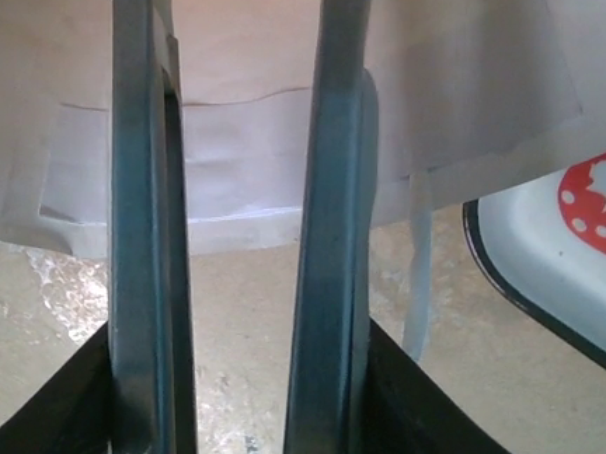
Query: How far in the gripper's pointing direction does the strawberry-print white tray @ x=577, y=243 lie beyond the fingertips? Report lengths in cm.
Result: 11.6
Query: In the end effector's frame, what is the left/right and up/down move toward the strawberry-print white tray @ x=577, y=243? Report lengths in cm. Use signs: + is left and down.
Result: (-14.1, 6.4)
